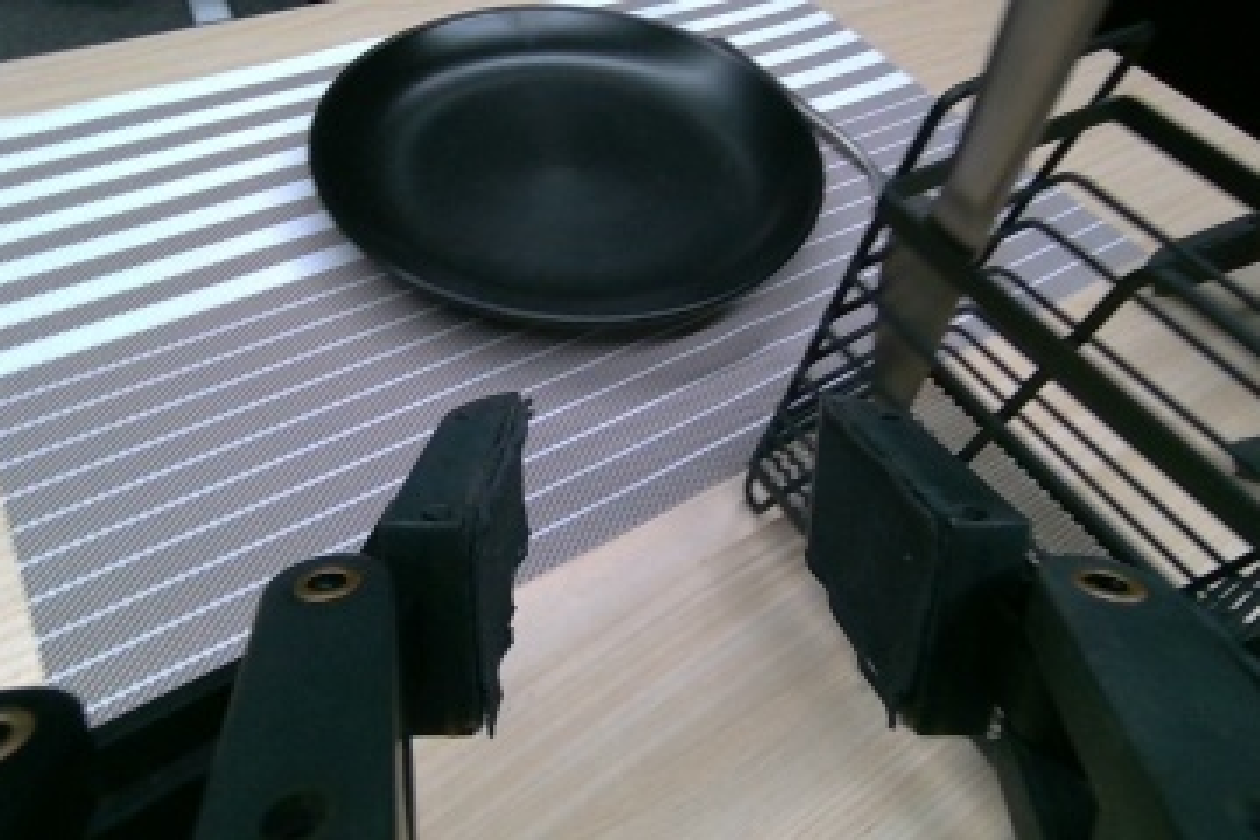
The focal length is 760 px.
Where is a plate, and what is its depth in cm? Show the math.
Location: (568, 159)
Endpoints: (313, 140), (822, 191)
Span in pixels = sqrt((822 - 313)^2 + (191 - 140)^2) = 512 px
Physical span: about 20.4 cm
Depth = focal length * physical span / span in pixels = 760 * 20.4 / 512 = 30.3 cm
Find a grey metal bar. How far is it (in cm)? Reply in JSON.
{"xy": [988, 159], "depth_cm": 11.9}
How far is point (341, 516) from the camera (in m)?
0.238
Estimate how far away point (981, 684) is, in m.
0.078
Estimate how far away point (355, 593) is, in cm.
6.8
